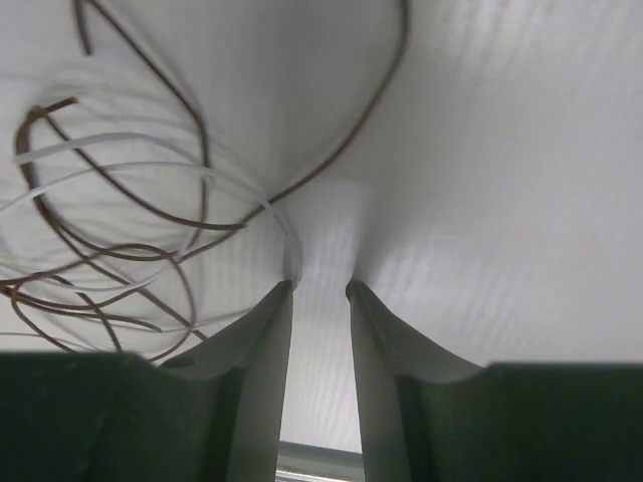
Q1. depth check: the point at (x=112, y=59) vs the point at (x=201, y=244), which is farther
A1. The point at (x=201, y=244)

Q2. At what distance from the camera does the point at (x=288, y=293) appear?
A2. ~0.127 meters

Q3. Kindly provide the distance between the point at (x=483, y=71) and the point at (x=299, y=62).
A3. ~0.048 meters

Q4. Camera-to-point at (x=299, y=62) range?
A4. ~0.105 meters

